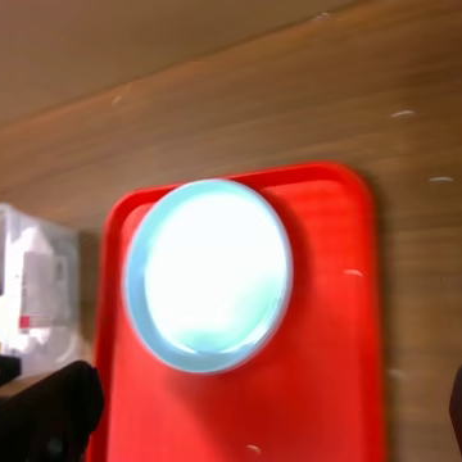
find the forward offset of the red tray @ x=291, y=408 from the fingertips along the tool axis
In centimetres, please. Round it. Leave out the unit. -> 19
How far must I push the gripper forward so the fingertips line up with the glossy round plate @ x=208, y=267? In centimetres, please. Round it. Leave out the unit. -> 29
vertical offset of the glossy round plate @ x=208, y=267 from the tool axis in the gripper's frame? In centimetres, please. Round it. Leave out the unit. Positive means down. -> 14
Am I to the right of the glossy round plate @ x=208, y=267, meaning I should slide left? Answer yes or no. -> Yes.
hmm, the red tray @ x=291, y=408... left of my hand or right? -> right
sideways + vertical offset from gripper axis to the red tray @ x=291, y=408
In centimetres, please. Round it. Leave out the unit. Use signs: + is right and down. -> 2, 22
